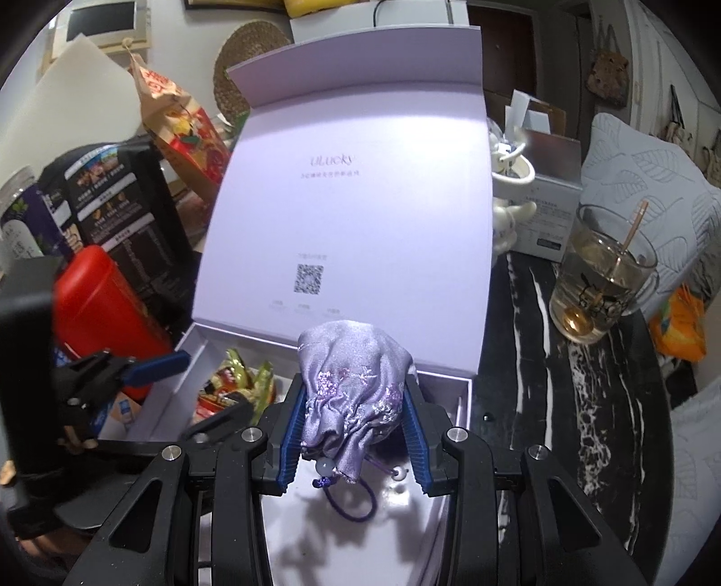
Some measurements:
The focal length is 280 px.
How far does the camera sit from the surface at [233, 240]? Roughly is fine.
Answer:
0.20 m
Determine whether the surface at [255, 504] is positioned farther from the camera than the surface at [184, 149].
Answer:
no
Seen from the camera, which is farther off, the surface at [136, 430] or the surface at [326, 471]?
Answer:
the surface at [136, 430]
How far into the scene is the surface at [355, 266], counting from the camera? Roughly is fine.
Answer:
0.17 m
